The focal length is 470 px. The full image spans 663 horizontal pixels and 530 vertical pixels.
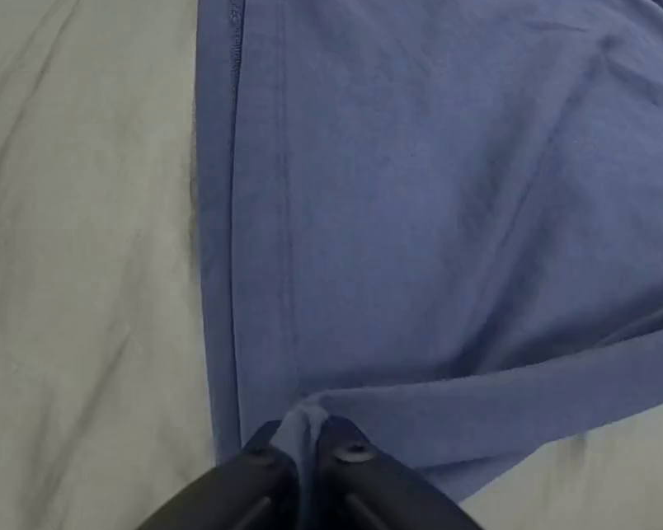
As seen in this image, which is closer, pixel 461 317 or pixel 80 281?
pixel 80 281

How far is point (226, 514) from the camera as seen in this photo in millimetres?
74

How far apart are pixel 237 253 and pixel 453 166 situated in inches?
3.66

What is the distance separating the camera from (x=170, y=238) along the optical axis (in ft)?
0.48

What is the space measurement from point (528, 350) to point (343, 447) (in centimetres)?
9.3

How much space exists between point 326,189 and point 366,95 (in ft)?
0.17

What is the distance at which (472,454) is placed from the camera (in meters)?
0.14

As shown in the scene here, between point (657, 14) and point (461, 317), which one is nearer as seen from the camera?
point (461, 317)

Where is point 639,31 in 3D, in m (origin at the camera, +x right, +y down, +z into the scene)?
(0.232, -0.167, 0.271)

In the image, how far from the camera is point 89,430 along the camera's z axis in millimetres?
119

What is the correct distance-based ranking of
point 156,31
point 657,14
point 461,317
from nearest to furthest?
point 461,317 → point 156,31 → point 657,14

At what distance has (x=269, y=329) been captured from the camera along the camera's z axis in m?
0.14

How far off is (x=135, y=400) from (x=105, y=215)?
6.3 cm

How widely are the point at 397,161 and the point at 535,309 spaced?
77 millimetres

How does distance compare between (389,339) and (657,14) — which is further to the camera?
(657,14)

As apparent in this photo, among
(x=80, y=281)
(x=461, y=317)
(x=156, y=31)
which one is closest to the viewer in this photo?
(x=80, y=281)

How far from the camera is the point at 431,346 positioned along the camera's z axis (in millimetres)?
153

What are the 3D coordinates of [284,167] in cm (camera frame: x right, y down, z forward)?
(-1.7, -3.5, 16.6)

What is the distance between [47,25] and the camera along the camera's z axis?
176mm

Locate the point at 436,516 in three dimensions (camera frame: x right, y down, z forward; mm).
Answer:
(18, 43, 73)

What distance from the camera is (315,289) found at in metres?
0.15

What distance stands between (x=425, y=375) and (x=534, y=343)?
0.04 m

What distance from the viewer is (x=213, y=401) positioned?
13.1 cm
